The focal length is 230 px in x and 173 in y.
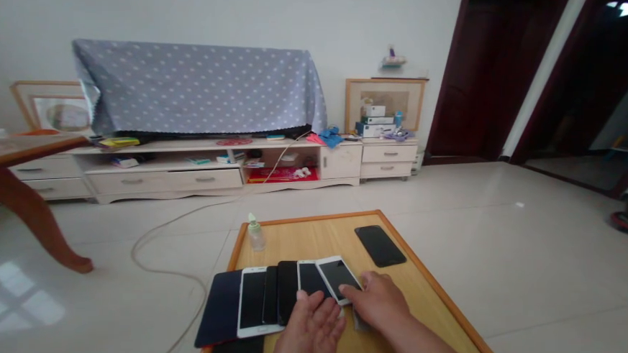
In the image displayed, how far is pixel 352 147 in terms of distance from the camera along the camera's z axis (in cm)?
168.7

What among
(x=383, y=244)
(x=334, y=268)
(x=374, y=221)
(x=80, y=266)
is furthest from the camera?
(x=80, y=266)

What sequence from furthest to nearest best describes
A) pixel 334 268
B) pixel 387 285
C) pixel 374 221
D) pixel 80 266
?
1. pixel 80 266
2. pixel 374 221
3. pixel 334 268
4. pixel 387 285

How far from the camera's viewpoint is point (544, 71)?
5.867 feet

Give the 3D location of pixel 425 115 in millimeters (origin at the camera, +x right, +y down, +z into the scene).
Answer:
(1062, -774, 2024)

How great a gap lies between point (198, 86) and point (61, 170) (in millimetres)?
1280

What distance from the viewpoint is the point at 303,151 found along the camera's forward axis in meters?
1.980

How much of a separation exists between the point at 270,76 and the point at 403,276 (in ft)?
5.334

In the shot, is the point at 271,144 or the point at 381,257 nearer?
the point at 381,257

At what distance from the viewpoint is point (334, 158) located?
1.699 m

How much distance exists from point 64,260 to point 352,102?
2.097 m

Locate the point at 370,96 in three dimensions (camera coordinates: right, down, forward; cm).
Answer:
(49.9, -92.9, 191.1)

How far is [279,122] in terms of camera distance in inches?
66.54

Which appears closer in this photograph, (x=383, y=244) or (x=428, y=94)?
(x=383, y=244)

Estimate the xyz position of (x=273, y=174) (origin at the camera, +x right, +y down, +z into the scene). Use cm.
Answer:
(-31.8, -2.7, 194.1)

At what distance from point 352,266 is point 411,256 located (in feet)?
0.481

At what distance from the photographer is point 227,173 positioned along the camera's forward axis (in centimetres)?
176.0

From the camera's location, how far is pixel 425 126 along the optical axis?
207.7 cm

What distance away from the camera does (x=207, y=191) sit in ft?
5.973

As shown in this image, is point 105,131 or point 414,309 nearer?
point 414,309

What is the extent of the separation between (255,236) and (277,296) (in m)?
0.192

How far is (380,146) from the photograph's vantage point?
1.713 meters

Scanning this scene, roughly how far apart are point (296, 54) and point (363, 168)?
3.786ft
